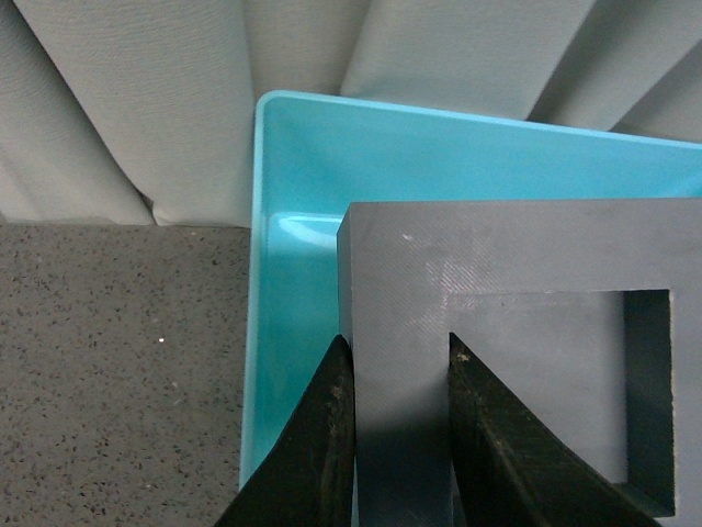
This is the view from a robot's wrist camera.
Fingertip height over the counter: 7 inches
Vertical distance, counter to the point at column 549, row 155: 4 inches
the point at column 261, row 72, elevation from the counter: 5 inches
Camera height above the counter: 11 inches
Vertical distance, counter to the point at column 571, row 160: 3 inches
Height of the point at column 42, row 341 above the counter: 0 inches
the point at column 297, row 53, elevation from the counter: 5 inches
